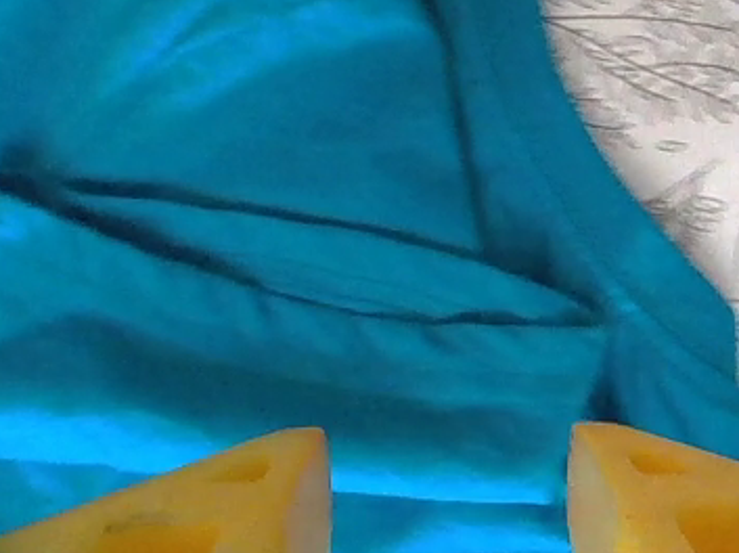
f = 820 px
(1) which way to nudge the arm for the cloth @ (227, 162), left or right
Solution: left
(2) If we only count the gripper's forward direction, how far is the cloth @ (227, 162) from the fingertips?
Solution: 11.6 cm
